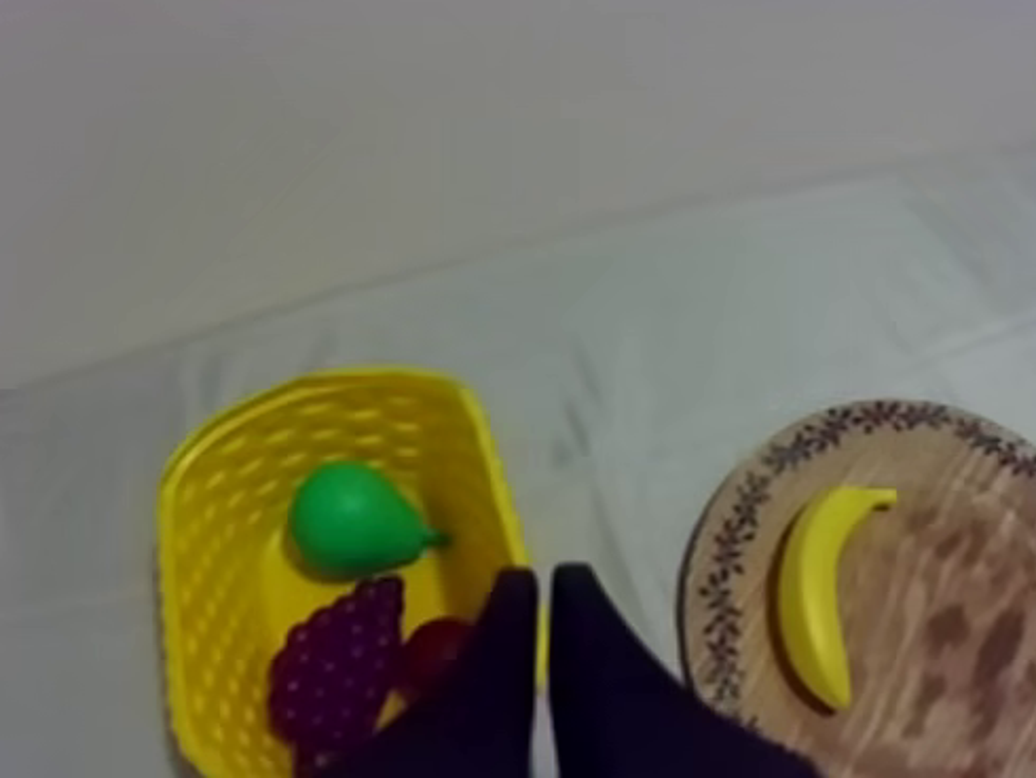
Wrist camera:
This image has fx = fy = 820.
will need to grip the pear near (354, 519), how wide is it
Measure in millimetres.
About 77 millimetres.
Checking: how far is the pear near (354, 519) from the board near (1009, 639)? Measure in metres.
About 0.42 metres.
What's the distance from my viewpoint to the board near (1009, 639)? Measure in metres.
About 0.43 metres.
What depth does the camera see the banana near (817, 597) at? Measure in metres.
About 0.44 metres.
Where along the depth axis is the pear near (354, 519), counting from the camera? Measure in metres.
About 0.48 metres.
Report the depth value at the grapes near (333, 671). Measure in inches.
About 17 inches.
